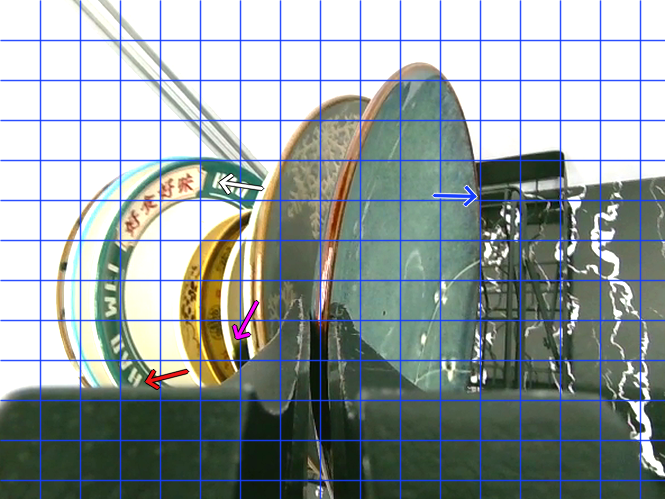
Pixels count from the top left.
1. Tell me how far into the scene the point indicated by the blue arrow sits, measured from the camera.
10.1 in
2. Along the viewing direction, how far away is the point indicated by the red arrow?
10.8 in
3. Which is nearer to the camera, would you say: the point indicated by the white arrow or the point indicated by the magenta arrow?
the point indicated by the magenta arrow
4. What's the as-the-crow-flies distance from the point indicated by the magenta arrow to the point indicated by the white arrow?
5.3 in
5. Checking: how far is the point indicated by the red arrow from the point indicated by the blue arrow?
9.1 in
